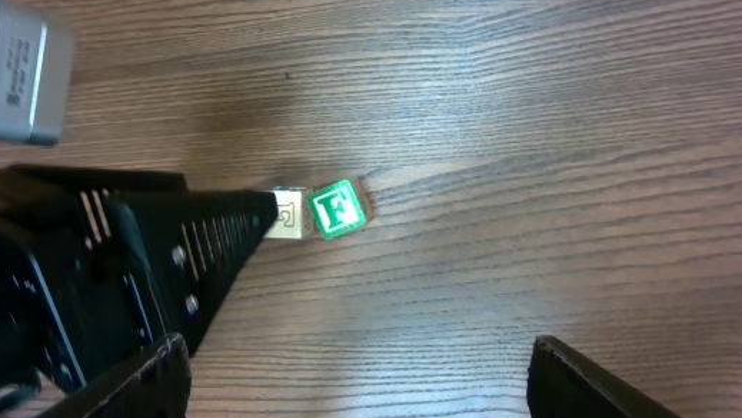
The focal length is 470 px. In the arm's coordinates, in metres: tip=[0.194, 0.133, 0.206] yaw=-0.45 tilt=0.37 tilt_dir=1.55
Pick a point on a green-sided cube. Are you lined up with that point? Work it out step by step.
Green-sided cube: at (336, 206)
Spot straight below the gripper: (410, 212)
Error right in the picture ≈ -0.043 m
Error up in the picture ≈ 0.007 m
Picture right, in the arm's axes = (cos(yaw), sin(yaw)) = (cos(-0.45), sin(-0.45)) = (0.900, -0.435)
Picture up, in the arm's axes = (-sin(yaw), cos(yaw)) = (0.435, 0.900)
Move = error right × picture right + error up × picture up = -0.043 × (0.900, -0.435) + 0.007 × (0.435, 0.900) = (-0.036, 0.025) m
Goal = tip + move = (0.194, 0.133) + (-0.036, 0.025) = (0.158, 0.158) m
Distance to move = √((-0.036)² + 0.025²) = 0.044 m
Lined up (within 0.02 m)? 0.044 ≥ 0.02, so no
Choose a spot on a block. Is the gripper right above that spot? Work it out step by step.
Block: at (295, 226)
Spot straight below the gripper: (410, 212)
Error right in the picture ≈ -0.071 m
Error up in the picture ≈ -0.007 m
Picture right, in the arm's axes = (cos(yaw), sin(yaw)) = (cos(-0.45), sin(-0.45)) = (0.900, -0.435)
Picture up, in the arm's axes = (-sin(yaw), cos(yaw)) = (0.435, 0.900)
Move = error right × picture right + error up × picture up = -0.071 × (0.900, -0.435) + (-0.007) × (0.435, 0.900) = (-0.067, 0.025) m
Goal = tip + move = (0.194, 0.133) + (-0.067, 0.025) = (0.127, 0.158) m
Distance to move = √((-0.067)² + 0.025²) = 0.072 m
Lined up (within 0.02 m)? 0.072 ≥ 0.02, so no
